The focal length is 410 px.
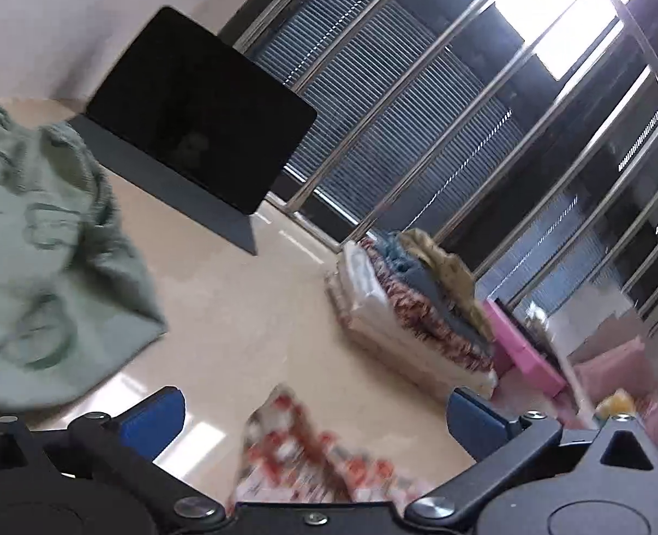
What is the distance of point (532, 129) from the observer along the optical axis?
2.309 ft

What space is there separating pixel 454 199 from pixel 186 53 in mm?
568

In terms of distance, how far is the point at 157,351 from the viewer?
0.769ft

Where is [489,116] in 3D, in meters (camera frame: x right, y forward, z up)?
(0.326, 0.746, 0.311)

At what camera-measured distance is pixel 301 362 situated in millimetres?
357

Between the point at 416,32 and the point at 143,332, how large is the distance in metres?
0.706

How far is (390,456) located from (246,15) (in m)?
0.741

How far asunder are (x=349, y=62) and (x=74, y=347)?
0.678m

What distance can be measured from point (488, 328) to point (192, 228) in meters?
0.405

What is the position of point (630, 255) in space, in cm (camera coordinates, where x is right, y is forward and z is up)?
(79.1, 85.4, 4.3)

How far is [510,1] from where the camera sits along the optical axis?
0.620 meters

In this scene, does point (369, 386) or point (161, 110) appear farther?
point (161, 110)

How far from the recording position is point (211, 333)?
0.960ft

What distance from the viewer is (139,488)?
0.198 feet

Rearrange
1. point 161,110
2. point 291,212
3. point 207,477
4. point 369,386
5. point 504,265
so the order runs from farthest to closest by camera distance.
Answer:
point 504,265 > point 291,212 > point 161,110 > point 369,386 > point 207,477

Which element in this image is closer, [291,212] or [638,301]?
[291,212]

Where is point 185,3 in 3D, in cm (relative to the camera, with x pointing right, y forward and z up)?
(-23.3, 54.6, 44.5)

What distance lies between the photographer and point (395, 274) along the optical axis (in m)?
0.502

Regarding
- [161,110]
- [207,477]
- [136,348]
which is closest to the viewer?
[207,477]

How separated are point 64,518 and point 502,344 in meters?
0.765

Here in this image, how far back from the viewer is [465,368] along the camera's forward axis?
507mm

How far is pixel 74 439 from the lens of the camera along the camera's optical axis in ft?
0.242
